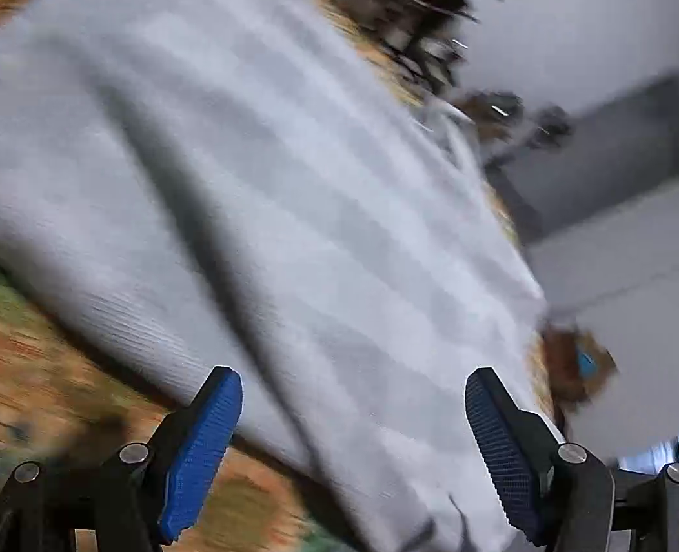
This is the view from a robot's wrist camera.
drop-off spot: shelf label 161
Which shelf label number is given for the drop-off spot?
The drop-off spot is shelf label 161.

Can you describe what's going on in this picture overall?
A large piece of grey and white fabric lies spread over a surface with a colourful, mostly orange patterned covering. Two black gripper fingers with blue ribbed pads reach in from the bottom, and some blurry dark objects sit in the background near a pale wall. The view is tilted and a bit blurred.

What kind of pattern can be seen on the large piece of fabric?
Broad grey and white stripes

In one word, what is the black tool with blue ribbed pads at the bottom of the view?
Gripper

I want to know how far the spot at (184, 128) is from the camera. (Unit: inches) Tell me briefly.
Depth: 7.0 inches.

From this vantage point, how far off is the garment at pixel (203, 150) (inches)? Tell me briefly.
7.2 inches or so.

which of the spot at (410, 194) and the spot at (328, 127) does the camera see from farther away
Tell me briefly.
Looks like the spot at (410, 194).

